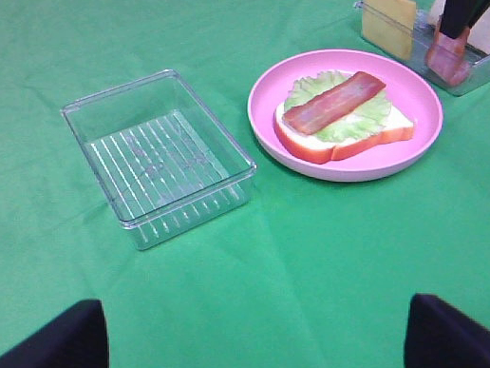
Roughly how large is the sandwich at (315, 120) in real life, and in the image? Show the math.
Real span: about 13.0 cm
Edges: (276, 133), (387, 98)
Span in pixels = sqrt((387 - 276)^2 + (133 - 98)^2) = 116 px
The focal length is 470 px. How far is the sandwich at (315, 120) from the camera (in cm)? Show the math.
Distance = focal length * real span / span in pixels = 470 * 13.0 / 116 = 52.7 cm
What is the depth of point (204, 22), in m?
0.70
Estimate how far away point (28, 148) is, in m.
0.53
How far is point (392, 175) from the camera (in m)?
0.49
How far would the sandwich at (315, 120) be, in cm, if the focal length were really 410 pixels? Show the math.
Distance = focal length * real span / span in pixels = 410 * 13.0 / 116 = 45.9 cm
